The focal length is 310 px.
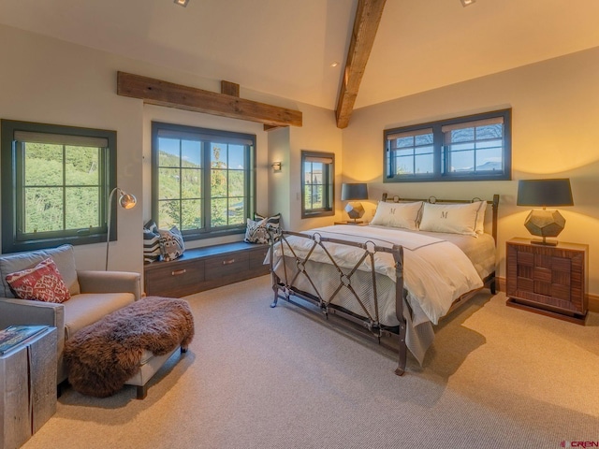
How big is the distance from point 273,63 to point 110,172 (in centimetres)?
251

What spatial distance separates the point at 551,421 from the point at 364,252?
5.09 ft

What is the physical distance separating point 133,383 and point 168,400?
26 centimetres

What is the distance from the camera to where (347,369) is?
7.86ft

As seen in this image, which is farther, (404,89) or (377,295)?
(404,89)

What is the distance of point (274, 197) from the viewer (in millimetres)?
5512

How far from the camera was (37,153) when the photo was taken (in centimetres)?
300

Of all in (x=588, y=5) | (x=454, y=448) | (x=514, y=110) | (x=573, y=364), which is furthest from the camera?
(x=514, y=110)

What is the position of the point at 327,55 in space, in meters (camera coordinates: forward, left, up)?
(4.46, -0.40, 2.42)

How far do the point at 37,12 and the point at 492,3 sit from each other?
443cm

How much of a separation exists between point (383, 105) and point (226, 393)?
4895 mm

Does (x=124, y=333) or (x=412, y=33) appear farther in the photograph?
(x=412, y=33)

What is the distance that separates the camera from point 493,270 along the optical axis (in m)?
4.04

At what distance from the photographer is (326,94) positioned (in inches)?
209

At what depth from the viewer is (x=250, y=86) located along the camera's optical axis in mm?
4504

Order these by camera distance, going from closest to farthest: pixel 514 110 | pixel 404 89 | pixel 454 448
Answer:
1. pixel 454 448
2. pixel 514 110
3. pixel 404 89

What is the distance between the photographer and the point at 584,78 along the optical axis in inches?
136

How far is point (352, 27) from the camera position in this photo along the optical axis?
4141mm

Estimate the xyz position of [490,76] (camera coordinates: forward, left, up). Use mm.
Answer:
(4098, -2517, 1951)

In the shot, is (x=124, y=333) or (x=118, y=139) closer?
(x=124, y=333)

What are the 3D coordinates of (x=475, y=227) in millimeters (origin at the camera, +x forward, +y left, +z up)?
(3906, -2212, -41)

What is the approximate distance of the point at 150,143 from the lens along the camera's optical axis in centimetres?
416

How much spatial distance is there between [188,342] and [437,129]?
4333mm
